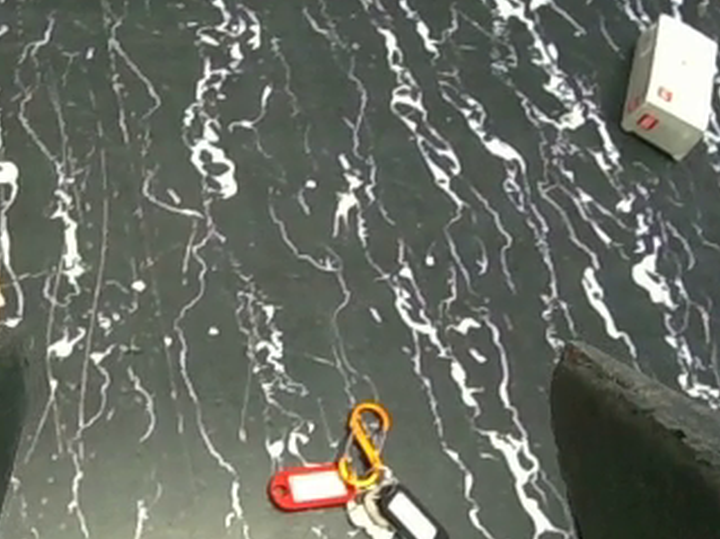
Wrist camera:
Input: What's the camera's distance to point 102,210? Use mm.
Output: I'd say 501 millimetres.
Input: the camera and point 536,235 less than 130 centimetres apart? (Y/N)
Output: Y
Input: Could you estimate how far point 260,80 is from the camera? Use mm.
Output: Roughly 591 millimetres from the viewpoint.
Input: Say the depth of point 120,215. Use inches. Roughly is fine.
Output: About 20 inches from the camera.
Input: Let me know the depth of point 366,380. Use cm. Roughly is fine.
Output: About 52 centimetres.
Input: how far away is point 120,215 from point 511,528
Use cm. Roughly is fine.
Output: Estimated: 28 centimetres.
